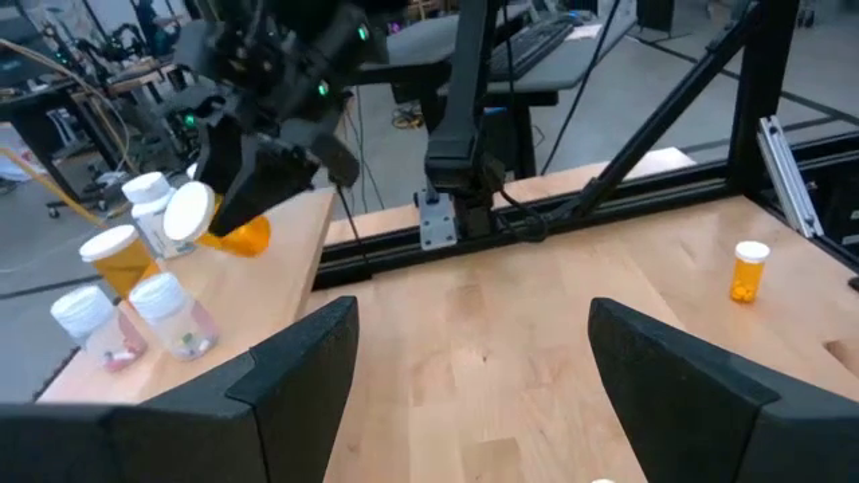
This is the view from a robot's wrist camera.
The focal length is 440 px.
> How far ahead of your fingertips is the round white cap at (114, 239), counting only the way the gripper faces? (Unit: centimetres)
Estimated 25.8 centimetres.
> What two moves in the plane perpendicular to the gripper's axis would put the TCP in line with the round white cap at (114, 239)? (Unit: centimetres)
Move 28.9 centimetres left and 6.8 centimetres down.
